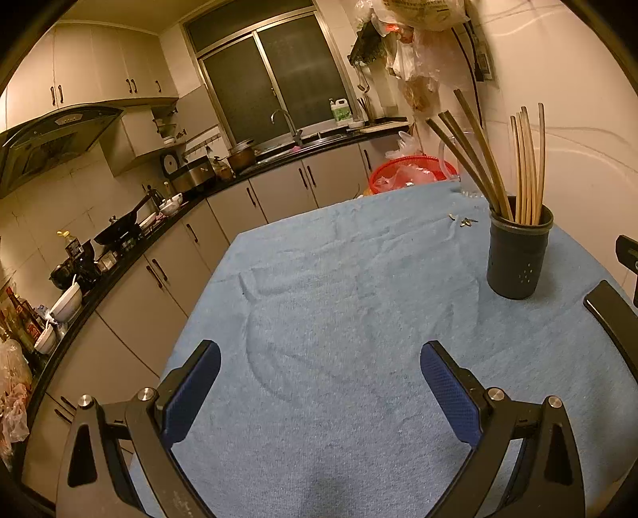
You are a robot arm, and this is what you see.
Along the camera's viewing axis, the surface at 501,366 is 7 inches out.
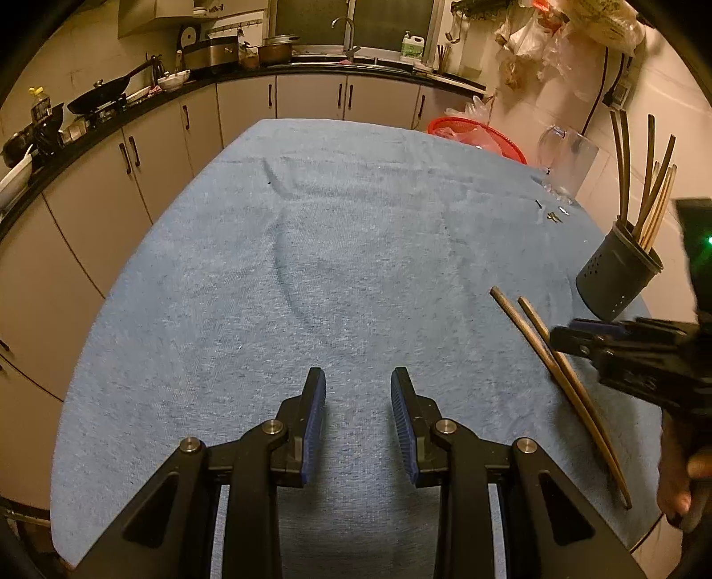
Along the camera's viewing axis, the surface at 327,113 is 46 inches out.
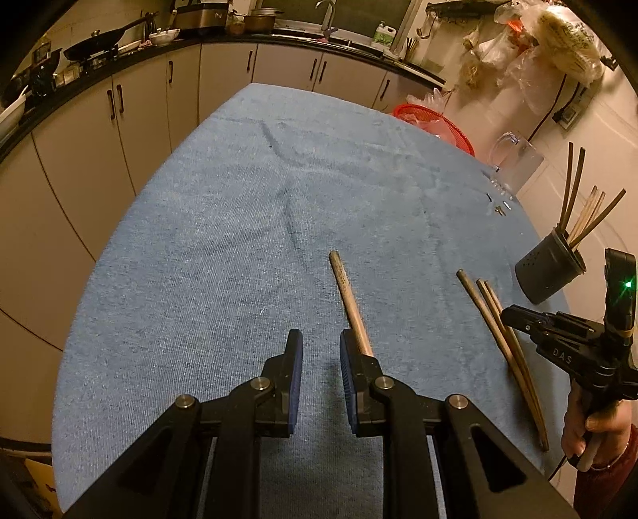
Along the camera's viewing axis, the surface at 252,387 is 3 inches out.
